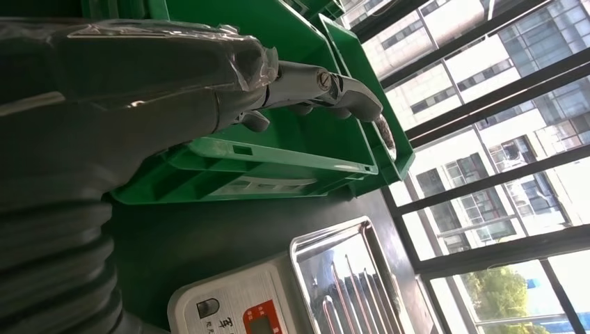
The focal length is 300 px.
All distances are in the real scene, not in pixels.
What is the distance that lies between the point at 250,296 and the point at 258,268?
2.5 cm

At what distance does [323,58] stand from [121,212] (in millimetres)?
470

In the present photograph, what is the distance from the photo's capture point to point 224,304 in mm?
248

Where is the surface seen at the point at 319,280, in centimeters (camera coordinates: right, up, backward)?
(2.3, -11.2, -30.2)

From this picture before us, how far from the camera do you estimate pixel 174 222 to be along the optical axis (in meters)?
0.293

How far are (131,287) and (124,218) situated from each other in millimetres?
58

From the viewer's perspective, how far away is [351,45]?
0.852 metres

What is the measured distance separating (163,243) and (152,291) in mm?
43

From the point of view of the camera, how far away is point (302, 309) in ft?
0.881

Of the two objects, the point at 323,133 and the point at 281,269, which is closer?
the point at 281,269

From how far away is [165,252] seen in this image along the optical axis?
0.892ft

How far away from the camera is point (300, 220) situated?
0.477m

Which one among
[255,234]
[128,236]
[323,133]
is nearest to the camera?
[128,236]

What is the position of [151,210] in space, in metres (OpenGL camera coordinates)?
(-0.136, -0.038, -0.280)

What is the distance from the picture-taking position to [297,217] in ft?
1.550

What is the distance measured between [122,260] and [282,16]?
43.8 cm

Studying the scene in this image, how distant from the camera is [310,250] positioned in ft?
0.998

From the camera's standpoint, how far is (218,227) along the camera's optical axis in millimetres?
336

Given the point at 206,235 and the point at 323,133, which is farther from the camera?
the point at 323,133

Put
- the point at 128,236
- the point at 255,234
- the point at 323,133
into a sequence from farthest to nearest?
the point at 323,133 > the point at 255,234 > the point at 128,236

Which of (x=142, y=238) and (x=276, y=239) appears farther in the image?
(x=276, y=239)

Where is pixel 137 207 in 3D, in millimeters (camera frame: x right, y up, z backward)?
(-144, -34, -271)

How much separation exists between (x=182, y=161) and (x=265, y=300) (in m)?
0.138
